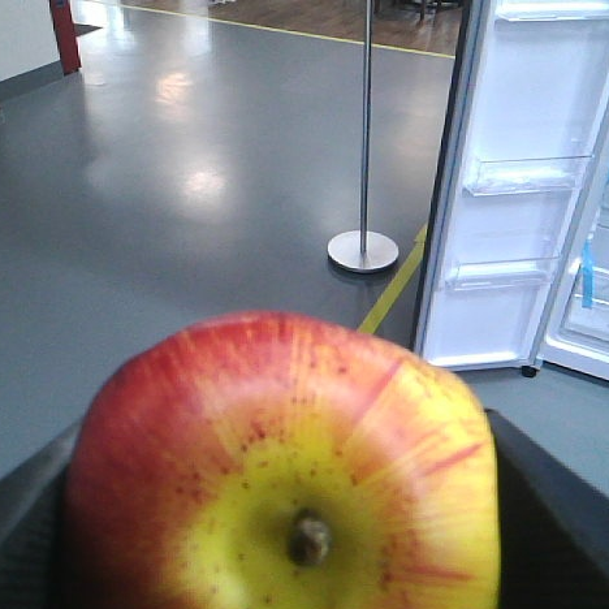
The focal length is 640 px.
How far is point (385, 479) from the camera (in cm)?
8.8
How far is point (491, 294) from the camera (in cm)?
171.4
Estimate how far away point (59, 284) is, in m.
2.316
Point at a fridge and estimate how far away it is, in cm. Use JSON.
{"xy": [570, 254], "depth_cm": 168.1}
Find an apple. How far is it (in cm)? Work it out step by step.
Pixel: (279, 469)
Endpoints: (68, 467), (495, 467)
Size in the image = 495 - 68 = 427 px
Physical size: about 6.2 cm
Depth = focal length * physical size / size in the image = 640 * 6.2 / 427 = 9.3 cm
